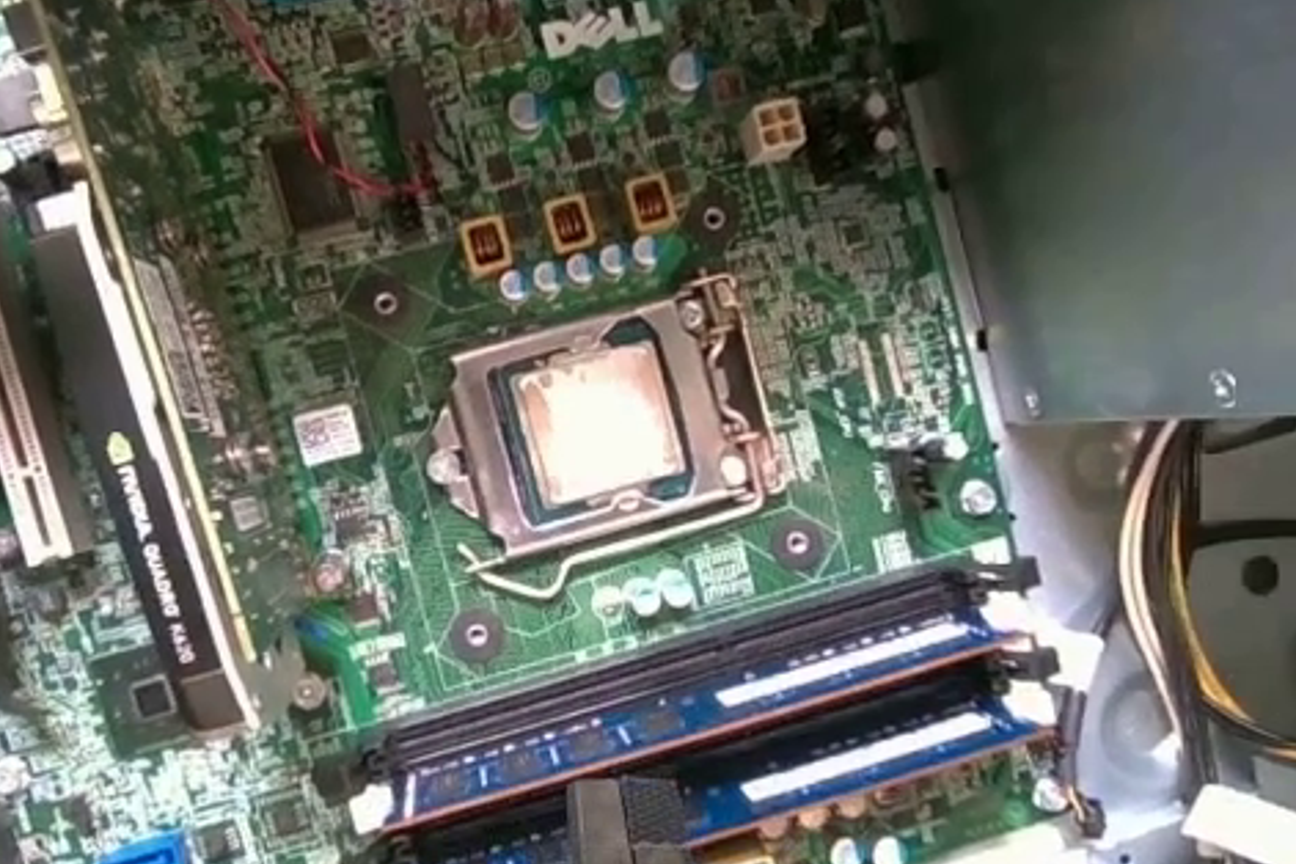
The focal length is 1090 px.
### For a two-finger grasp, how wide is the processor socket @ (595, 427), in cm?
4.7 cm wide.

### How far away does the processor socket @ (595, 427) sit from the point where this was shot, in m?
I'd estimate 0.236 m.

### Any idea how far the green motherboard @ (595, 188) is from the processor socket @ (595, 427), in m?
approx 0.053 m

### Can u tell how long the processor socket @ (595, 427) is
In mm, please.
Estimated 75 mm.

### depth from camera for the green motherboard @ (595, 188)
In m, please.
I'd estimate 0.240 m.

